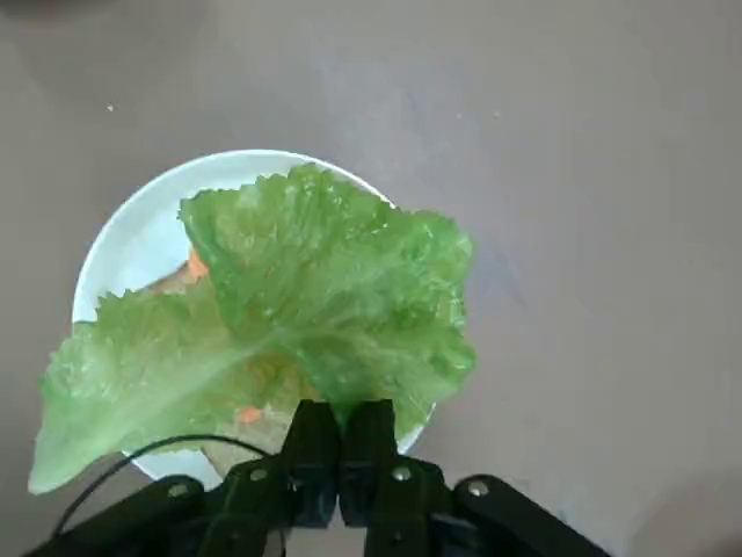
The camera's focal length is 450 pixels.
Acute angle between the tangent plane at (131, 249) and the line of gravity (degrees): 60
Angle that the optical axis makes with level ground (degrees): 83
